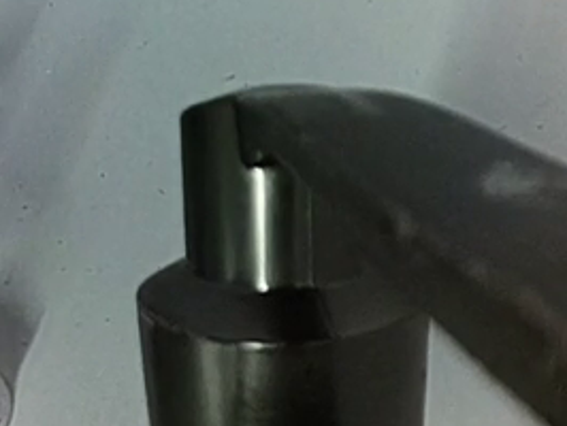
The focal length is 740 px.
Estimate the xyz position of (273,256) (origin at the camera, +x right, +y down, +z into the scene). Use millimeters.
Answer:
(-1, 4, 73)

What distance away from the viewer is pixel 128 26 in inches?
13.15

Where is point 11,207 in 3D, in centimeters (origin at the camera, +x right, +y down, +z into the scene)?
(-12.5, -0.1, 32.4)

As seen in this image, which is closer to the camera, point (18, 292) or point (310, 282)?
point (310, 282)

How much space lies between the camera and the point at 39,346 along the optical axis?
0.999 feet

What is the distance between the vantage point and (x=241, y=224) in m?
0.073

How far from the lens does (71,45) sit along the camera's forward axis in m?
0.339

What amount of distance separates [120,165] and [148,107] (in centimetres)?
2.9

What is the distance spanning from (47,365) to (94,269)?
1.84 inches

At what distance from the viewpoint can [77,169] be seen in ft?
1.052

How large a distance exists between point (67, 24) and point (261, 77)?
10.7cm

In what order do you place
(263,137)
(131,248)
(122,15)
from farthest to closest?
(122,15)
(131,248)
(263,137)

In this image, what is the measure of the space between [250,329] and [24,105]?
11.75 inches

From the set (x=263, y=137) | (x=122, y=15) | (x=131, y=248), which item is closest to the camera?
(x=263, y=137)

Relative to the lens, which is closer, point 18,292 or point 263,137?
point 263,137

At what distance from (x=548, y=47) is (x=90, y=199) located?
20.8 cm

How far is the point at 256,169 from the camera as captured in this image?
0.072 metres

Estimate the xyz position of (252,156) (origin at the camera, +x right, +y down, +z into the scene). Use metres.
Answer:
(-0.003, -0.005, 0.071)

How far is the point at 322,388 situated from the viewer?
0.229ft

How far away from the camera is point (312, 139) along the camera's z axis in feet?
0.220

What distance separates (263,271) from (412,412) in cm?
2.3

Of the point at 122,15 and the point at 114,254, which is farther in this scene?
the point at 122,15

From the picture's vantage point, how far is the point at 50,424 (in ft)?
0.967
